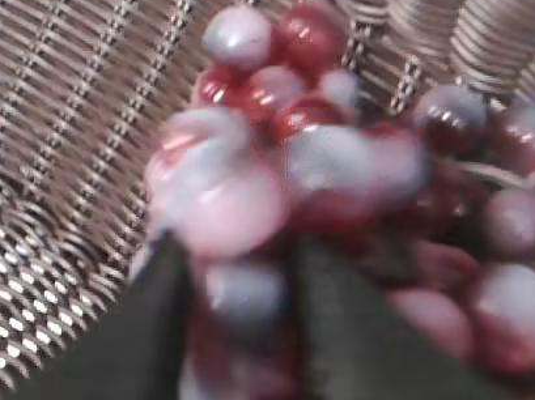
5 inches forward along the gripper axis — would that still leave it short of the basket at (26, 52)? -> Yes
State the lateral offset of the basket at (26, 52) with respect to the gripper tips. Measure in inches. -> Left by 3.6 inches
